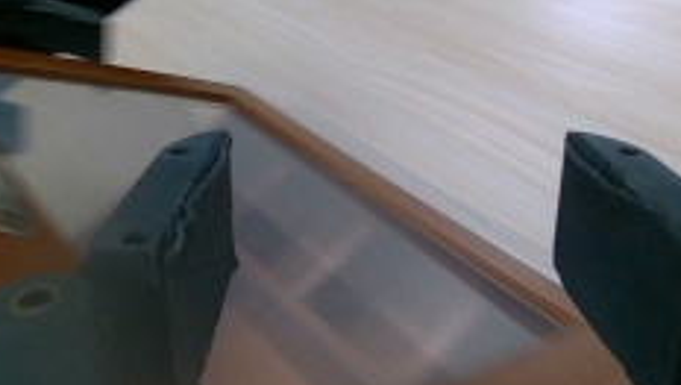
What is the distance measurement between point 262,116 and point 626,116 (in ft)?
0.683

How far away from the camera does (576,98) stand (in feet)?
1.250

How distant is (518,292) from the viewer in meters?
0.266

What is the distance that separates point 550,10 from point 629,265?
15.29 inches

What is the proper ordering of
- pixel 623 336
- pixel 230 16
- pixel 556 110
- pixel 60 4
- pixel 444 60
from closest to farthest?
pixel 623 336, pixel 60 4, pixel 556 110, pixel 444 60, pixel 230 16

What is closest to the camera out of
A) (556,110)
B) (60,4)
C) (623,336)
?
(623,336)

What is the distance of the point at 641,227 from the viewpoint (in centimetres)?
8.3

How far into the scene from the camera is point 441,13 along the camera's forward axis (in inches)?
18.27

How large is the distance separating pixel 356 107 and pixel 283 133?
0.093 m

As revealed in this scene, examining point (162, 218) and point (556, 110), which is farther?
point (556, 110)

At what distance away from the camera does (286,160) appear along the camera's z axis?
0.333m

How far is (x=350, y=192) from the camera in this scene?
0.318 m

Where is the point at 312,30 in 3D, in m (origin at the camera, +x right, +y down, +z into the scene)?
(-0.022, -0.127, 0.493)

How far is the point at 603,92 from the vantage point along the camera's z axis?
0.379 m

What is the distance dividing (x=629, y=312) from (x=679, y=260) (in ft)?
0.044

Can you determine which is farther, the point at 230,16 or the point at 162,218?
the point at 230,16

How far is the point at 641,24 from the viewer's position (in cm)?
40.3

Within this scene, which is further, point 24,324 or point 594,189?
point 594,189

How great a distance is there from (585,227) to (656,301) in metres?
0.018

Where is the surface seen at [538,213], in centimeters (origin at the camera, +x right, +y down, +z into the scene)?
(10.6, 1.0, 34.2)

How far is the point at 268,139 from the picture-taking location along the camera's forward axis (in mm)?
347

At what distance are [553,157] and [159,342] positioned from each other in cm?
32.0

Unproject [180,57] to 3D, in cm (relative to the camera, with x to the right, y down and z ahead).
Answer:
(-13.2, -11.2, 52.0)
